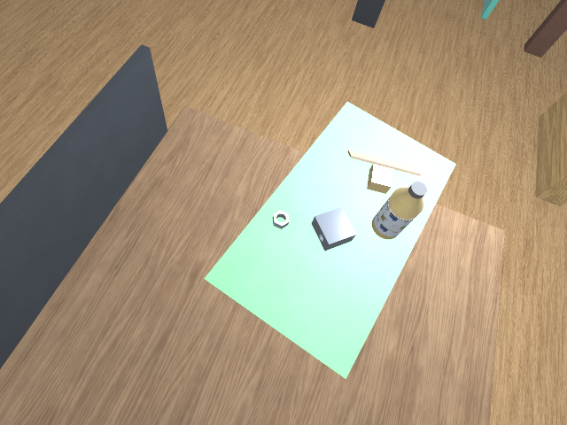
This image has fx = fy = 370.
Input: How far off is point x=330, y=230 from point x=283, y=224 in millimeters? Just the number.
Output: 100
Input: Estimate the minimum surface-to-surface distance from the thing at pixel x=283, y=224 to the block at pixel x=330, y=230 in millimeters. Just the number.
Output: 51
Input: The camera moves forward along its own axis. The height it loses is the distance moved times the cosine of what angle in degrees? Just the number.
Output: 28
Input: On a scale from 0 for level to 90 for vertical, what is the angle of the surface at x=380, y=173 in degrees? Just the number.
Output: 0
